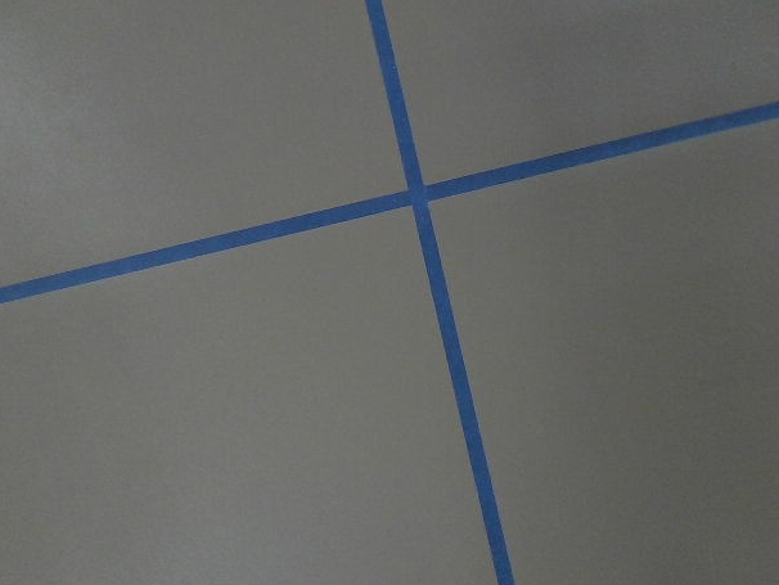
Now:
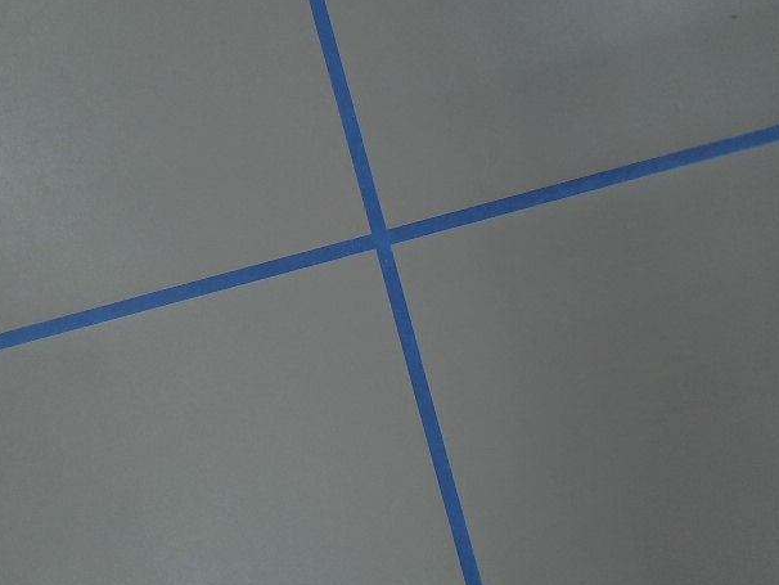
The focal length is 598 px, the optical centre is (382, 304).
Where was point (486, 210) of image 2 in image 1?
[528, 168]
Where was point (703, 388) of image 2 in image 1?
[750, 361]
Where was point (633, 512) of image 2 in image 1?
[670, 486]
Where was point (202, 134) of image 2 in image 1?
[237, 82]
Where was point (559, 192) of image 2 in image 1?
[606, 151]
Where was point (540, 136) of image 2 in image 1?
[588, 93]
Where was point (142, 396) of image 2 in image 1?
[169, 349]
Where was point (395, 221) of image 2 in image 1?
[433, 178]
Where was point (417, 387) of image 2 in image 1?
[450, 350]
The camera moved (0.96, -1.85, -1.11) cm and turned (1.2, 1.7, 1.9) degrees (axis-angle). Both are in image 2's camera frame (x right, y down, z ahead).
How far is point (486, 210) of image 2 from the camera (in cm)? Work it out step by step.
In image 1: (528, 168)
Lens distortion: small
Corrected for the turn = (528, 168) rotated by (-1.2, -1.7, -1.9) degrees = (504, 178)
Shift in y = 178 - 210 = -32 px
Pixels from centre = 178 - 304 = -126 px
Depth = (focal length × move down - pixels from centre × move ahead) / shift = (598 × (-1.85) - (-126) × (-1.11)) / (-32) = (-1106.3 - 139.86) / (-32) = -1246.16 / (-32) = 38.9 cm
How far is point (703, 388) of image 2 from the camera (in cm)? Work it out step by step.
In image 1: (750, 361)
Lens distortion: small
Corrected for the turn = (750, 361) rotated by (-1.2, -1.7, -1.9) degrees = (729, 361)
Shift in y = 361 - 388 = -27 px
Pixels from centre = 361 - 304 = 57 px
Depth = (focal length × move down - pixels from centre × move ahead) / shift = (598 × (-1.85) - 57 × (-1.11)) / (-27) = (-1106.3 - (-63.27)) / (-27) = -1043.03 / (-27) = 38.6 cm
